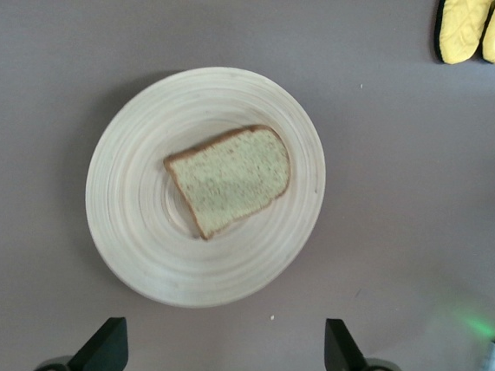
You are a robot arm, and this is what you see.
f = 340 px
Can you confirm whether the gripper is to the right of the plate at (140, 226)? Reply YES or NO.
YES.
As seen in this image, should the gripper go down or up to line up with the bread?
Up.
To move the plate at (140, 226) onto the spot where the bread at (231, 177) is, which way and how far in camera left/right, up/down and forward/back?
Right 11.1 centimetres, up 6.1 centimetres, forward 0.9 centimetres.
